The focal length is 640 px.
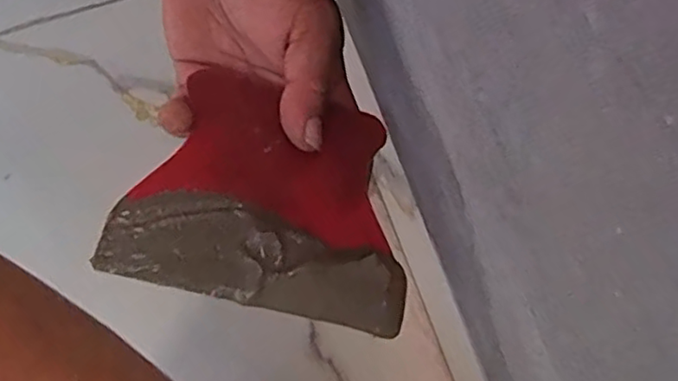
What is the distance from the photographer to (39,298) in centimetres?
26.0

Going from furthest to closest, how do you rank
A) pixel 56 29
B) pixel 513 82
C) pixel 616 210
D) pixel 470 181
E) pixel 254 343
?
pixel 56 29 → pixel 254 343 → pixel 470 181 → pixel 513 82 → pixel 616 210

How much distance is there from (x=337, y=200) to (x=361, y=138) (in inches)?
1.47

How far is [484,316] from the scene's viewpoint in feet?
0.918

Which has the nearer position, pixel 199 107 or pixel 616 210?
pixel 616 210

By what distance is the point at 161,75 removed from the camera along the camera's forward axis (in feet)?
1.554

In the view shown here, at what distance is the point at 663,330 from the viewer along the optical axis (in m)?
0.147

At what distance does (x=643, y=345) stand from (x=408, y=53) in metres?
0.154

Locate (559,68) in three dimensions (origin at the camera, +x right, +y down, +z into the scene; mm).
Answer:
(52, -29, 152)

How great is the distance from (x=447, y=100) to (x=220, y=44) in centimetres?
13.0

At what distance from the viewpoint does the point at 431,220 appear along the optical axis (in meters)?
0.325

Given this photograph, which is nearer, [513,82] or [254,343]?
[513,82]

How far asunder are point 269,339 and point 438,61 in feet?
0.827

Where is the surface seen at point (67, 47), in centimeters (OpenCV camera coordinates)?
(-20.1, -10.6, 47.3)

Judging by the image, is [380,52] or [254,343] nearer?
[380,52]

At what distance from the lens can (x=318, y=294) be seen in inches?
10.24

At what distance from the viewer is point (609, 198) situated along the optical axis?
149 mm

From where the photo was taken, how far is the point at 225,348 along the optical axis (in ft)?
1.394

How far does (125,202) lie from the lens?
0.265 metres

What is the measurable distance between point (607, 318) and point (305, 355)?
0.275 metres

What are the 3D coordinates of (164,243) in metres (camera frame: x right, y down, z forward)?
(-0.071, 0.022, 0.260)

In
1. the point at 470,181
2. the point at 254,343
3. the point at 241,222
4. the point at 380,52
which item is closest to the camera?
the point at 470,181

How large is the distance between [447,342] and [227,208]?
0.671ft
